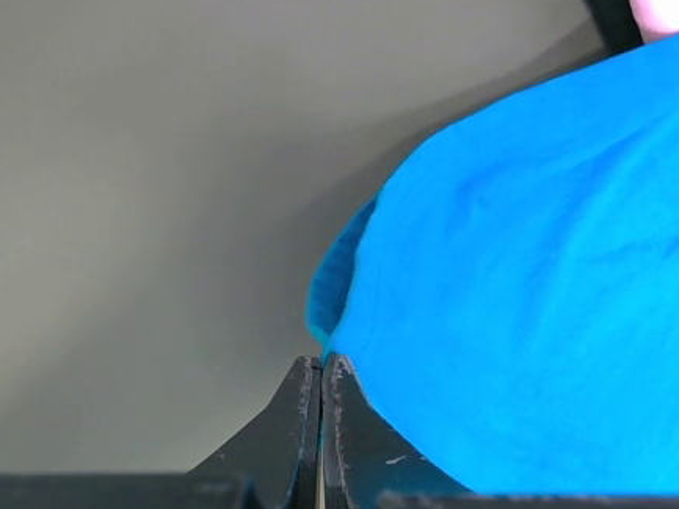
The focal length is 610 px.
Measured from the camera, the closer of point (22,143) and point (548,108) is point (22,143).
Seen from the camera, point (513,353) lies at a depth of 35.5 cm.
Of point (643,55) and point (607,390), nearest the camera position is point (643,55).
From the camera's viewpoint, the farther of point (301,97) and point (555,346) is point (555,346).
